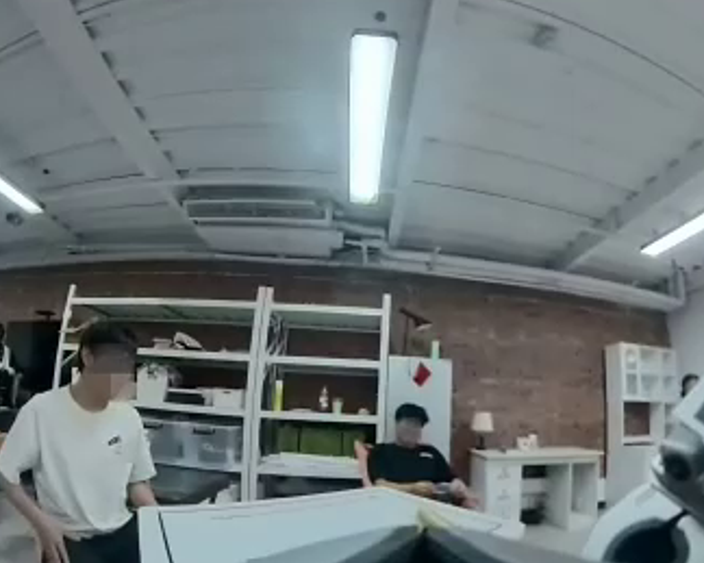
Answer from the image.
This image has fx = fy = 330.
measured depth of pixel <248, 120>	2.34 meters
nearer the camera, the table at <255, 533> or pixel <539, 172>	The table at <255, 533>
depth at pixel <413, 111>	1.90 meters
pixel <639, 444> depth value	2.57 meters
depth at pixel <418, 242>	3.64 meters
